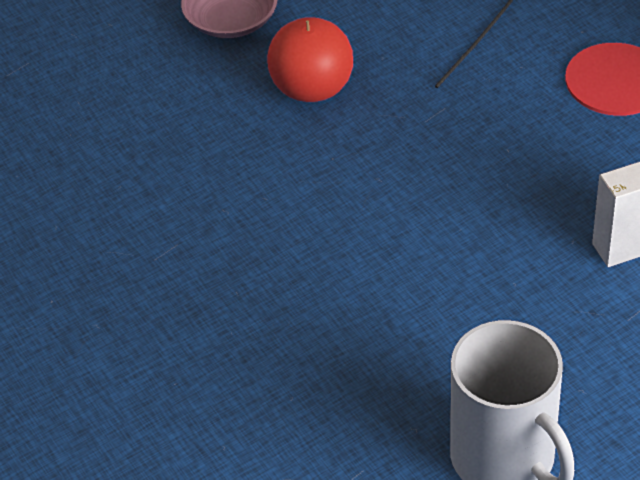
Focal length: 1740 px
Operator: closest to cam between point column 342, row 40 and the mug at column 507, row 430?
Robot: Going with the mug at column 507, row 430.
Operator: Seen from the camera, which is farther off, point column 122, row 56 or point column 613, row 249?
Robot: That's point column 122, row 56.
Operator: the depth at the bowl at column 228, row 16? A rough figure will do.
Robot: That's 1.7 m.
Operator: Identify the one closer to the camera: point column 233, row 0 or point column 318, row 292.
Robot: Point column 318, row 292.
Operator: Find the depth of point column 45, row 70. A rough figure will do.
Robot: Approximately 1.6 m.
Operator: Need depth of point column 19, row 299 from the camera. A rough figure will do.
Robot: Its depth is about 1.4 m.
